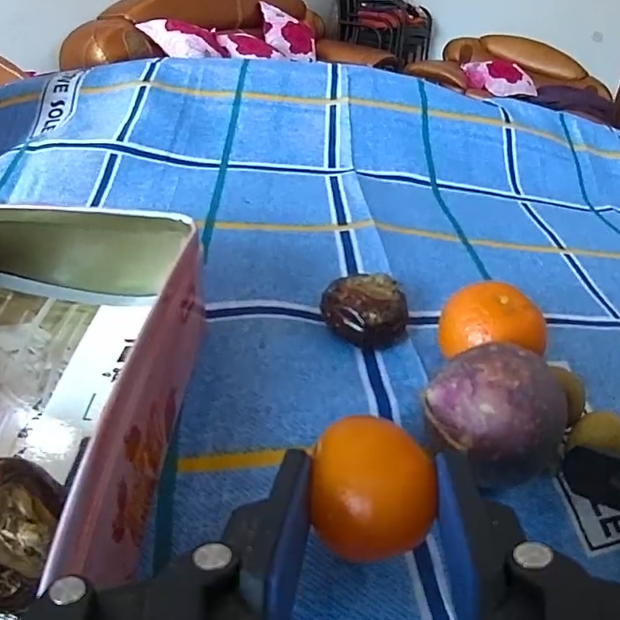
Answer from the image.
To protect a centred gripper from the purple-brown fruit at (496, 405), on which side should a bumper pad go, left or right?

right

If I stand where the camera is, which way do I move my hand to go from the purple-brown fruit at (496, 405) to the orange at (371, 477), left or right?

left

